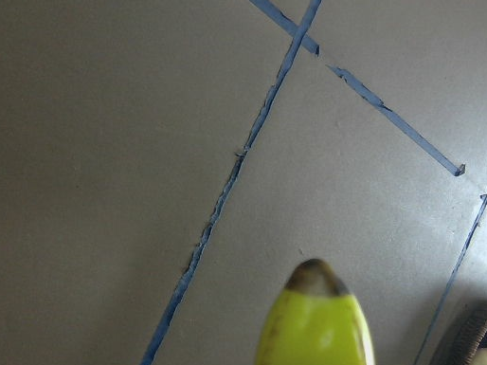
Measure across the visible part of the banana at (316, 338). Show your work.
True span: about 3.7 cm
Edge pixels: (261, 338), (369, 338)
Apparent span = 369 - 261 = 108 px
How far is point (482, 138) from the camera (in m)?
0.566
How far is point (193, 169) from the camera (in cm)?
33.5
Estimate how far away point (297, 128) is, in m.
0.385
